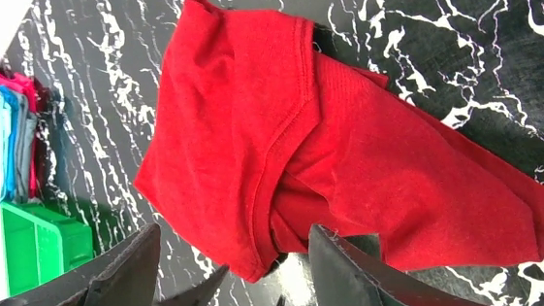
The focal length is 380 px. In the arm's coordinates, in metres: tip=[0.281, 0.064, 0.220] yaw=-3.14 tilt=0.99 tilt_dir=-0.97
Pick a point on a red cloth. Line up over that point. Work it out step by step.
Red cloth: pixel (279, 139)
Spot straight below the gripper: (380, 192)
Gap right in the image ≈ -0.096 m
Gap up in the image ≈ 0.038 m
Image right, in the arm's axes = (cos(yaw), sin(yaw)) = (cos(-3.14), sin(-3.14)) = (-1.000, -0.002)
Image up, in the arm's axes = (-sin(yaw), cos(yaw)) = (0.002, -1.000)
Move = gap right · image right + gap up · image up = -0.096 · (-1.000, -0.002) + 0.038 · (0.002, -1.000) = (0.096, -0.038) m
Goal = tip + move = (0.281, 0.064) + (0.096, -0.038) = (0.377, 0.026) m
Distance to move = √(0.096² + (-0.038)²) = 0.103 m
Lined up already (within 0.02 m)? 0.103 ≥ 0.02, so no
